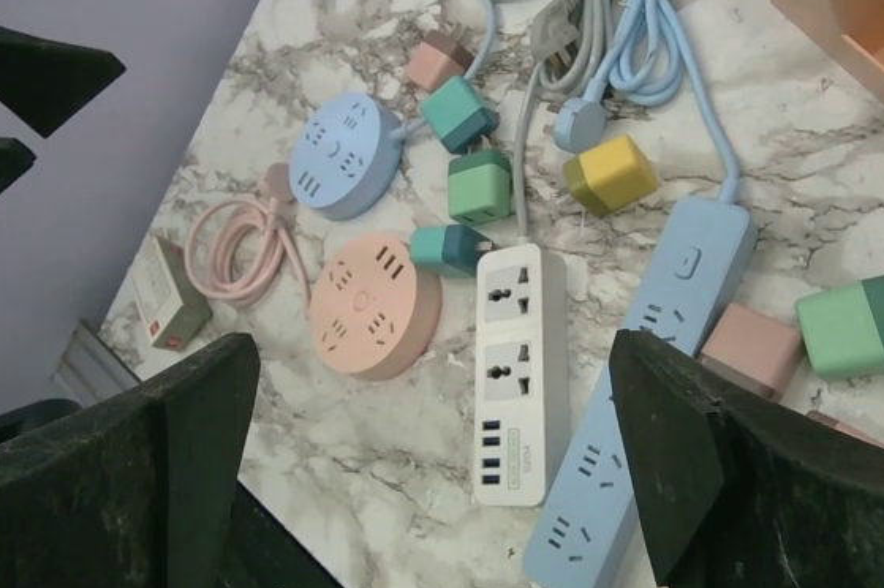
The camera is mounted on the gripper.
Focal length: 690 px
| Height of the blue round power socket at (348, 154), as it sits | 30 millimetres |
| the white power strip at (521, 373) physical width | 56 millimetres |
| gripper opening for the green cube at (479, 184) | 46 millimetres |
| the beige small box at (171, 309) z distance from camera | 648 millimetres |
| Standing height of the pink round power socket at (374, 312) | 30 millimetres |
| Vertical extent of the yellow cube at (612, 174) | 42 millimetres |
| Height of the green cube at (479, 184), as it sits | 27 millimetres |
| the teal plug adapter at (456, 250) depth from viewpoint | 458 millimetres |
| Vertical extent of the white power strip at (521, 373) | 31 millimetres |
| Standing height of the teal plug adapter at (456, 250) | 42 millimetres |
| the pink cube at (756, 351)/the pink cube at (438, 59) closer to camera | the pink cube at (756, 351) |
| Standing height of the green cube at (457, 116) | 39 millimetres |
